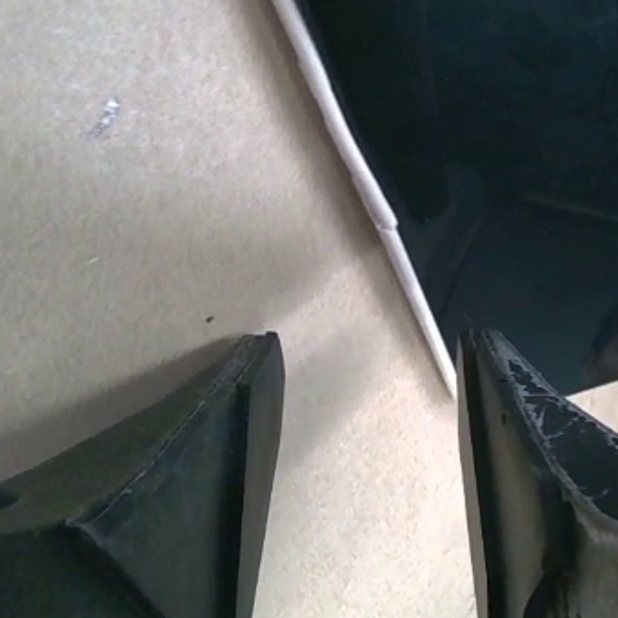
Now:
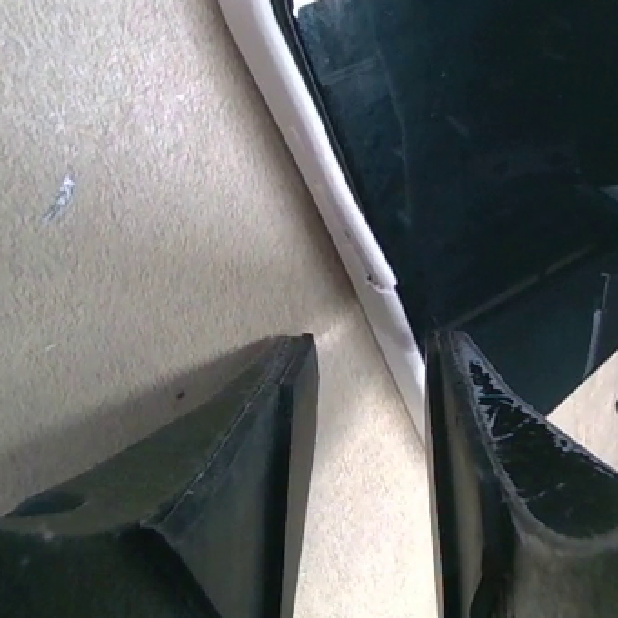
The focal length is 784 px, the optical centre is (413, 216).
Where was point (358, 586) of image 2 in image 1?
[373, 526]
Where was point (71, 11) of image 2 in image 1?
out of view
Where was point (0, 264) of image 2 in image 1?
[51, 176]
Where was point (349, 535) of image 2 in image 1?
[365, 474]
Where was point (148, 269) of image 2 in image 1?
[182, 193]
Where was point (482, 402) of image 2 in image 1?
on the gripper
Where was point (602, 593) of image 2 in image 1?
on the gripper
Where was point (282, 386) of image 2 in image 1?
on the gripper
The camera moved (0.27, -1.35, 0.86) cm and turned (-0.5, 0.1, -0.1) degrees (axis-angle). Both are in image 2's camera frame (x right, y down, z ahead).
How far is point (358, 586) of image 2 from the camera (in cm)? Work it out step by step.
In image 1: (373, 526)
Lens distortion: small
With the camera's turn undone = (373, 526) rotated by (0.5, -0.1, 0.1) degrees = (371, 518)
Shift in y = 518 − 586 = -68 px
Pixels from centre = 518 − 216 = 302 px
Depth = (focal length × move down − pixels from centre × move ahead) ÷ shift = (784 × (-1.35) − 302 × 0.86) ÷ (-68) = (-1058.4 − 259.72) ÷ (-68) = -1318.12 ÷ (-68) = 19.4 cm
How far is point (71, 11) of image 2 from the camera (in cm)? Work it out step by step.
In image 1: out of view, so can't triangulate
Depth by eye ≈ 10.3 cm
